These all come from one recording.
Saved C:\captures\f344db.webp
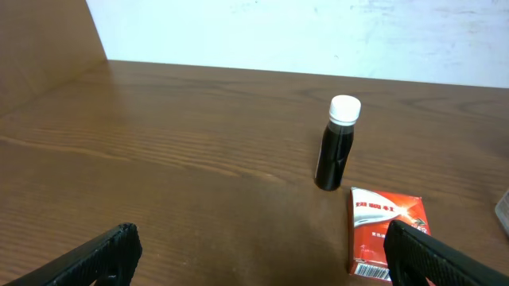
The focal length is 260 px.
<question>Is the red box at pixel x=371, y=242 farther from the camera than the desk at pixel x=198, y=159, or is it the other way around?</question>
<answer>the desk</answer>
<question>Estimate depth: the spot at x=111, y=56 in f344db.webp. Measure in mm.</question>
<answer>~675 mm</answer>
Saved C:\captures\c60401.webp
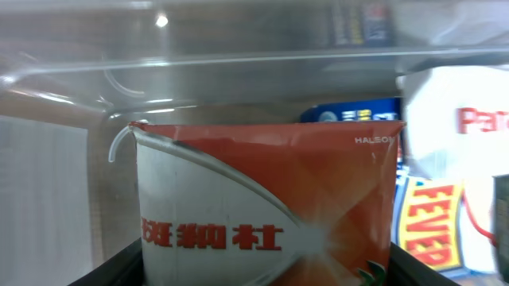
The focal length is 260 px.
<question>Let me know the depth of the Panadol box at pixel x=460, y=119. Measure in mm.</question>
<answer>~114 mm</answer>
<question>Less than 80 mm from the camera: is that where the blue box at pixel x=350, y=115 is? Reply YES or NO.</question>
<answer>NO</answer>
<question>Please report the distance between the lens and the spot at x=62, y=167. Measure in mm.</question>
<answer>~144 mm</answer>
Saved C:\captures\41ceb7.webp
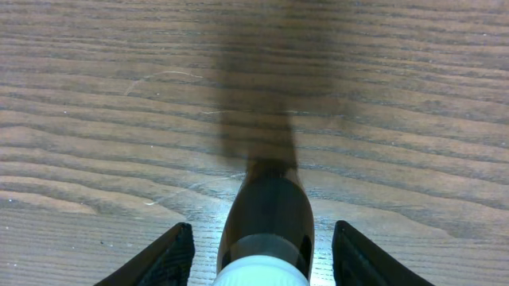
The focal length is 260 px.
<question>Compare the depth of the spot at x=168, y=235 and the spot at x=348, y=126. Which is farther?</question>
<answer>the spot at x=348, y=126</answer>
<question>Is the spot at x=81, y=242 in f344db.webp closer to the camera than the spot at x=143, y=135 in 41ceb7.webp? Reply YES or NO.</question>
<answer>NO</answer>
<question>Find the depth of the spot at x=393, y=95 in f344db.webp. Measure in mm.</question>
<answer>~505 mm</answer>
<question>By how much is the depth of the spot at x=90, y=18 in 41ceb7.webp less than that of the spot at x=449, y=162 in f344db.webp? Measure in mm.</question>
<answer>198 mm</answer>
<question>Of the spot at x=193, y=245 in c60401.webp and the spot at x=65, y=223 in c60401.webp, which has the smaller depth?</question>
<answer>the spot at x=193, y=245 in c60401.webp</answer>
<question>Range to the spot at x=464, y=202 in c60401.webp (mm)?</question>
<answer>~138 mm</answer>
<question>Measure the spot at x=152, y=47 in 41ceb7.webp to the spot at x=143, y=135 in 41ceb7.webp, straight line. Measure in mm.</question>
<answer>~54 mm</answer>
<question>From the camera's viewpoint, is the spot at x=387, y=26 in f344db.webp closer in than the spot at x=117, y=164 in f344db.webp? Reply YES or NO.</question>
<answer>NO</answer>
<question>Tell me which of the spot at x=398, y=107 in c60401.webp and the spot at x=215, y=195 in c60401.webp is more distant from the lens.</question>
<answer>the spot at x=398, y=107 in c60401.webp</answer>
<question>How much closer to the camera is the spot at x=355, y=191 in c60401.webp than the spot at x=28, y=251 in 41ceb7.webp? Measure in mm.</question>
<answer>116 mm</answer>
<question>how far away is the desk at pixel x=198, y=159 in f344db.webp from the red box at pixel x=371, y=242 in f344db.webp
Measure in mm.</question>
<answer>~238 mm</answer>
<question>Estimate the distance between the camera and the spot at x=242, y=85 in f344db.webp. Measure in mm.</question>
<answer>~547 mm</answer>
